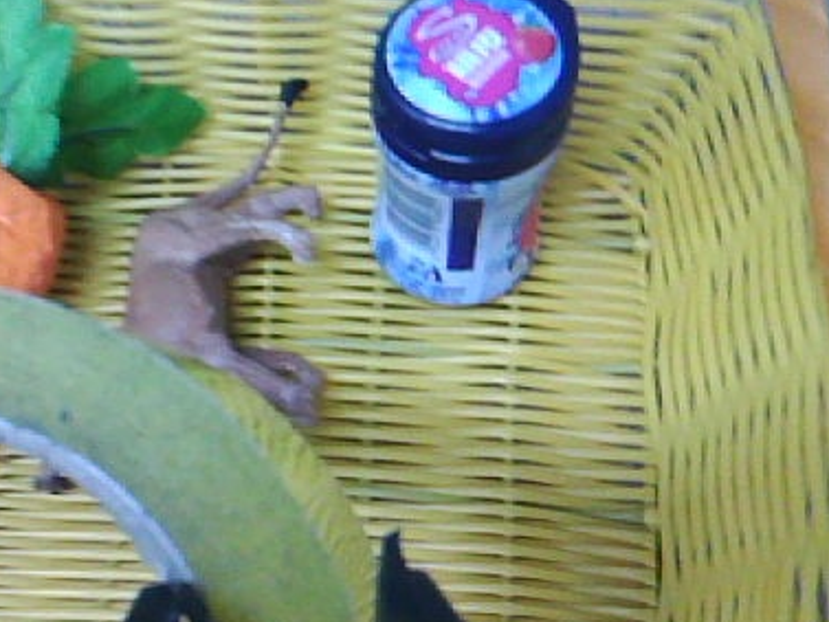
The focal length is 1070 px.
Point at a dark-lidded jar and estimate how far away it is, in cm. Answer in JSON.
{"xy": [478, 56], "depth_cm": 25.6}
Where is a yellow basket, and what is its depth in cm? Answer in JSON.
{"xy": [643, 467], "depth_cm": 29.5}
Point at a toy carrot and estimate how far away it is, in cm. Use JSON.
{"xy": [42, 121], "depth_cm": 29.9}
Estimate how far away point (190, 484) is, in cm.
10.8
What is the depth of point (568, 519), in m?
0.291
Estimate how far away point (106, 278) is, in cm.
32.6
